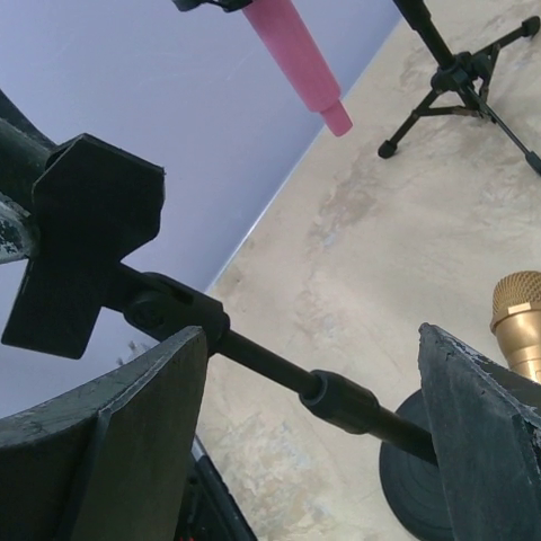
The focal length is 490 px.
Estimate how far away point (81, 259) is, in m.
0.15
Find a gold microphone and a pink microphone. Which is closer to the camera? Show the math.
Gold microphone: at (531, 326), depth ≈ 29.5 cm
Pink microphone: at (295, 56), depth ≈ 37.0 cm
Depths: 29.5 < 37.0
Closer: gold microphone
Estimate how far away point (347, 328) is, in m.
0.46
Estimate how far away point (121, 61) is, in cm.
57.6
